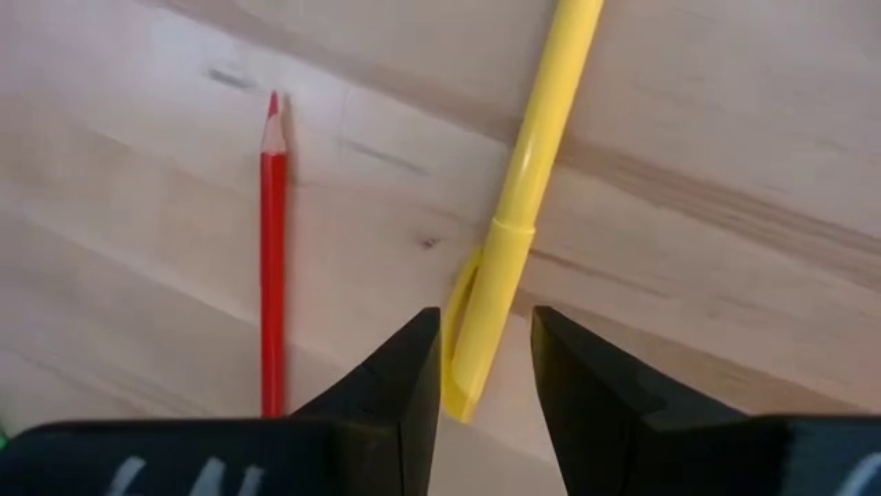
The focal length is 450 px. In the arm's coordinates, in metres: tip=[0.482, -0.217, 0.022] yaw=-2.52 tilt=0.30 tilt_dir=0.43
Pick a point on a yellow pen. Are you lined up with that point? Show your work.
Yellow pen: pixel (512, 236)
Where the gripper would land: (501, 300)
Gap right in the picture ≈ 0.003 m
Gap up in the picture ≈ 0.019 m
Picture right, in the arm's axes = (cos(yaw), sin(yaw)) = (cos(-2.52), sin(-2.52)) = (-0.813, -0.582)
Picture up, in the arm's axes = (-sin(yaw), cos(yaw)) = (0.582, -0.813)
Move = gap right · picture right + gap up · picture up = 0.003 · (-0.813, -0.582) + 0.019 · (0.582, -0.813) = (0.009, -0.017) m
Goal = tip + move = (0.482, -0.217) + (0.009, -0.017) = (0.491, -0.234) m
Distance to move = √(0.009² + (-0.017)²) = 0.019 m
Lined up (within 0.02 m)? 0.019 < 0.02, so yes
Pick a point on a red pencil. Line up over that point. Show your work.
Red pencil: pixel (273, 262)
Where the gripper would land: (501, 300)
Gap right in the picture ≈ -0.071 m
Gap up in the picture ≈ 0.005 m
Picture right, in the arm's axes = (cos(yaw), sin(yaw)) = (cos(-2.52), sin(-2.52)) = (-0.813, -0.582)
Picture up, in the arm's axes = (-sin(yaw), cos(yaw)) = (0.582, -0.813)
Move = gap right · picture right + gap up · picture up = -0.071 · (-0.813, -0.582) + 0.005 · (0.582, -0.813) = (0.061, 0.037) m
Goal = tip + move = (0.482, -0.217) + (0.061, 0.037) = (0.543, -0.180) m
Distance to move = √(0.061² + 0.037²) = 0.071 m
Lined up before the move (within 0.02 m)? 0.071 ≥ 0.02, so no
